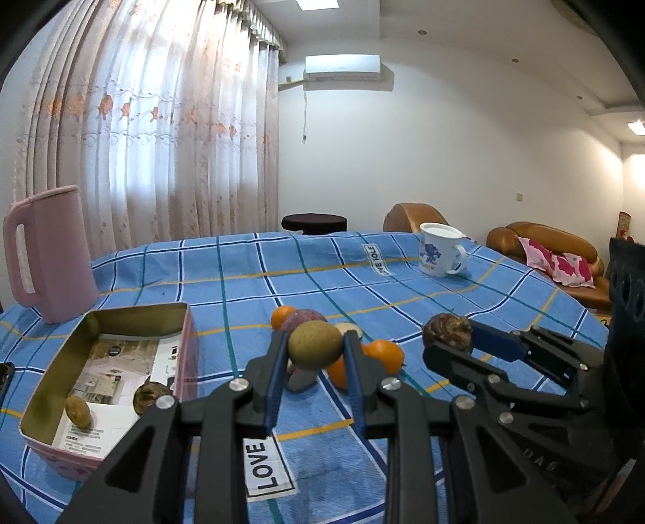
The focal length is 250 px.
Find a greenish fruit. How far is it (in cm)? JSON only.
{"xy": [314, 346], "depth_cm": 11.0}
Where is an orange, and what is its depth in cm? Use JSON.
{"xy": [386, 352], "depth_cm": 21.5}
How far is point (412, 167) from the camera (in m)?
2.28
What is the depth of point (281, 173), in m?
2.53
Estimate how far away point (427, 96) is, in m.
1.94
